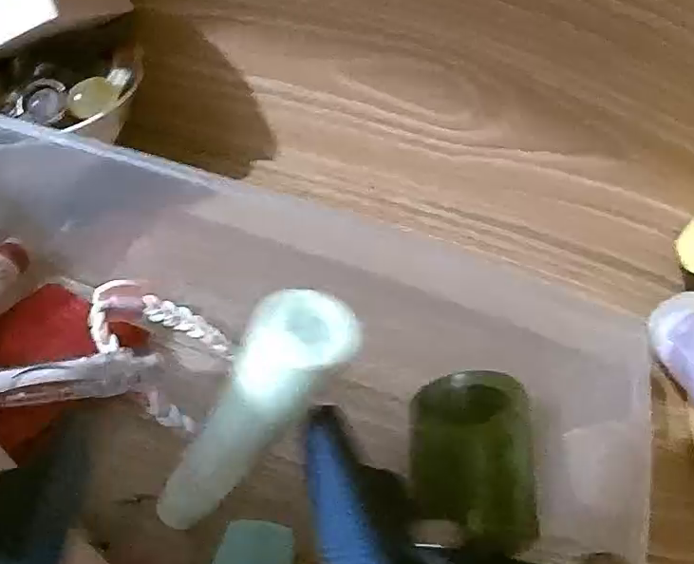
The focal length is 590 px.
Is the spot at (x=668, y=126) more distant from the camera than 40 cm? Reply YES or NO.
NO.
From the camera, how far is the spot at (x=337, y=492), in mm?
99 mm, roughly.
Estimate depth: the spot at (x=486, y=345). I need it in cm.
Roughly 18.6 cm.
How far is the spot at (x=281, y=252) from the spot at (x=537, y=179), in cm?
I'd say 16.1 cm.
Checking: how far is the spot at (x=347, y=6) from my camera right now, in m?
It's about 0.241 m away.
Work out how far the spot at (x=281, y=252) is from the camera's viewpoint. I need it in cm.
18.0 cm.
